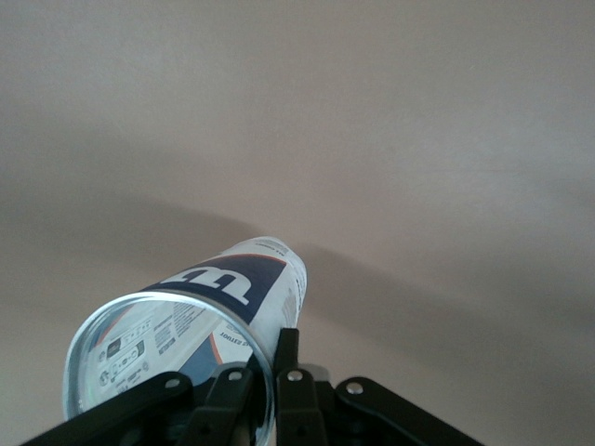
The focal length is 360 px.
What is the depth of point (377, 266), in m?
0.40
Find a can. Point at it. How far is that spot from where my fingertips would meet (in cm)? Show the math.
Where the fingertips would meet: at (277, 363), depth: about 16.4 cm
Can: at (197, 324), depth: about 22.1 cm
Ahead = object depth - fingertip depth = 22.1 - 16.4 = 5.7 cm
Right of the fingertips: about -5.3 cm
Down from the fingertips: about -0.2 cm
Straight-line distance = sqrt(ahead^2 + right^2 + down^2) = sqrt(5.7^2 + (-5.3)^2 + (-0.2)^2) = 7.8 cm
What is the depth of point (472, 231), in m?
0.39
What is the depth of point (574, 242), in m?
0.38
